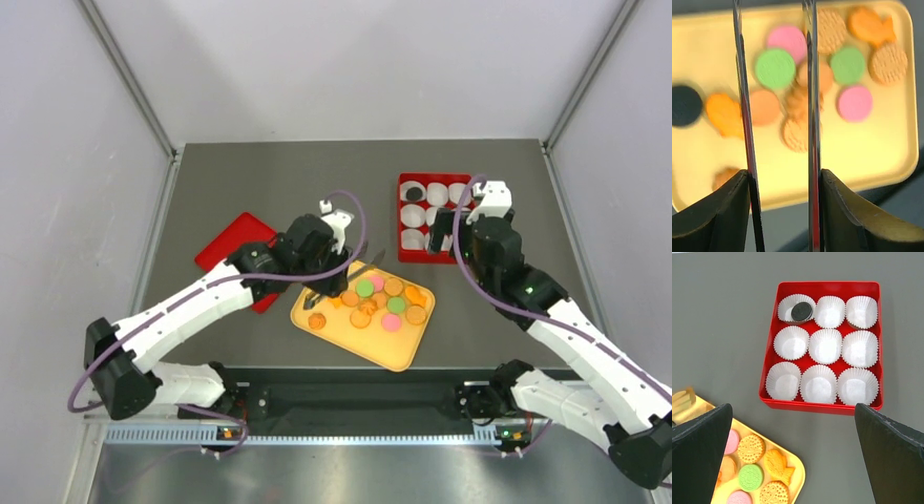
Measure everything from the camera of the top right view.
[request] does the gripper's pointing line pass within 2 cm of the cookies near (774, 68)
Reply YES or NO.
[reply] NO
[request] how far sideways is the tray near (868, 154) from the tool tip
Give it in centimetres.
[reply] right: 10.8 cm
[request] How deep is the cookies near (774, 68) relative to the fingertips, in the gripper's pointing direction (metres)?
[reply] 0.165 m
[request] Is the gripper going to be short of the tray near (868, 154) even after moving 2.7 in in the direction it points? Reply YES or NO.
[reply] YES
